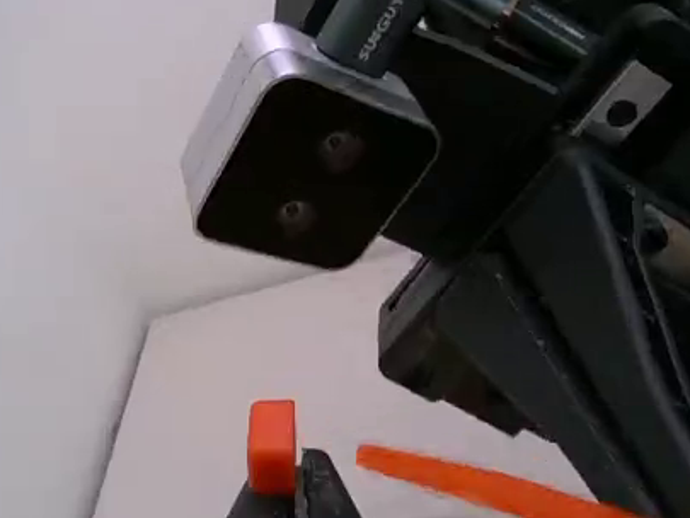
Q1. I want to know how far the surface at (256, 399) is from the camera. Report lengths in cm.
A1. 78.3 centimetres

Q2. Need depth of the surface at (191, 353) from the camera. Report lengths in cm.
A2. 90.7 centimetres

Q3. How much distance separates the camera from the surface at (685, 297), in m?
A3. 0.130 metres

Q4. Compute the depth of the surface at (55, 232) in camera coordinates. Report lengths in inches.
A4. 31.6 inches

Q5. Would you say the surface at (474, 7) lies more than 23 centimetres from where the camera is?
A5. no

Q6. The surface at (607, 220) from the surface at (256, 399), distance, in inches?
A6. 27.7 inches

